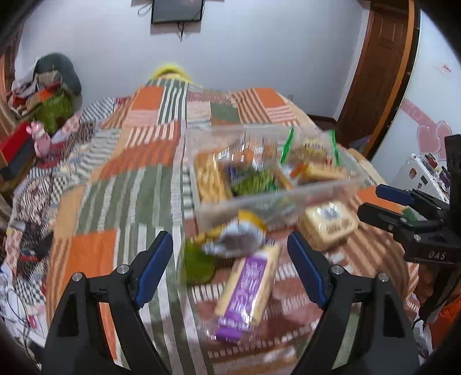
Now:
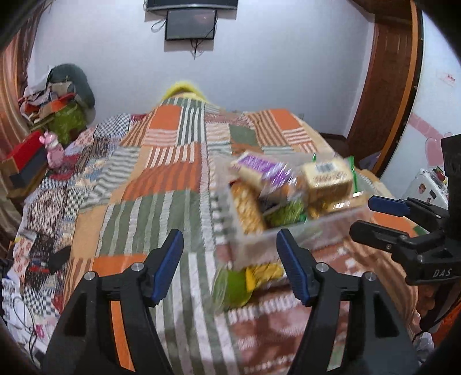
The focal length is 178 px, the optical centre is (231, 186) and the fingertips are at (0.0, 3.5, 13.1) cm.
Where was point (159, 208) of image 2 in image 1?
[131, 185]
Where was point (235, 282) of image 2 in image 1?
[199, 256]
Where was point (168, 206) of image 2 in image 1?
[139, 182]
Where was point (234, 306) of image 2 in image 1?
[197, 282]
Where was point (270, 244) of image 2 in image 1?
[234, 214]
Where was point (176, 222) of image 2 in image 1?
[146, 197]
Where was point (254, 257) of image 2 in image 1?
[217, 227]
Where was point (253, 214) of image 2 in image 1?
[216, 183]
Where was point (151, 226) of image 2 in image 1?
[122, 202]
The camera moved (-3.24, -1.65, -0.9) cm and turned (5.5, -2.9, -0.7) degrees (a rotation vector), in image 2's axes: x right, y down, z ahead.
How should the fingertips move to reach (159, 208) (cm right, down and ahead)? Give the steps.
In image 1: (131, 185)
Lens distortion: too large to triangulate
Estimated depth ≈ 27.7 cm
Right of the camera ≈ -11.9 cm
Down from the camera ≈ 3.7 cm
From the fingertips = (right, down, depth) − fingertips = (-11.9, 3.7, 27.7) − (0.0, 3.5, 13.1) = (-11.9, 0.2, 14.6) cm
Between the fingers? no
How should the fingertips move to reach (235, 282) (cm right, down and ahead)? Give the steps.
In image 1: (199, 256)
Lens distortion: too large to triangulate
Estimated depth ≈ 15.8 cm
Right of the camera ≈ 0.4 cm
Down from the camera ≈ 9.4 cm
From the fingertips = (right, down, depth) − fingertips = (0.4, 9.4, 15.8) − (0.0, 3.5, 13.1) = (0.4, 5.9, 2.7) cm
Between the fingers? no
